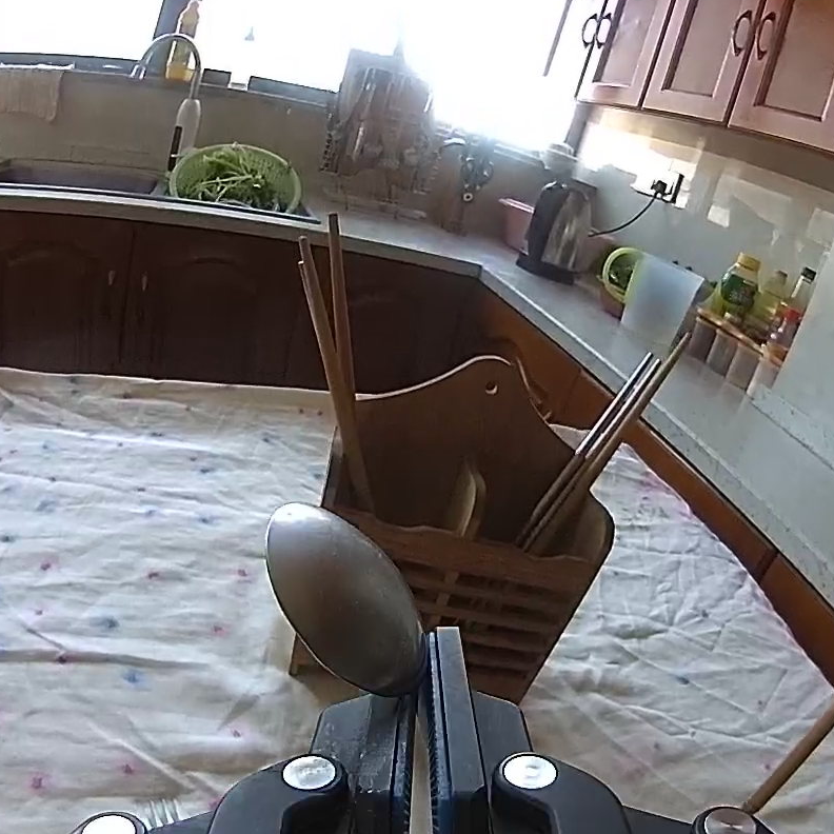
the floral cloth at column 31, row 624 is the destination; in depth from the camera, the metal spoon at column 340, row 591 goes farther
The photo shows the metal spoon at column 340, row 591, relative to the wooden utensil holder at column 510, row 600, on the left.
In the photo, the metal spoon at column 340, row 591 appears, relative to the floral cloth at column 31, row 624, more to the right.
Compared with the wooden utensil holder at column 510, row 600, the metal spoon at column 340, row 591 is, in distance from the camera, closer.
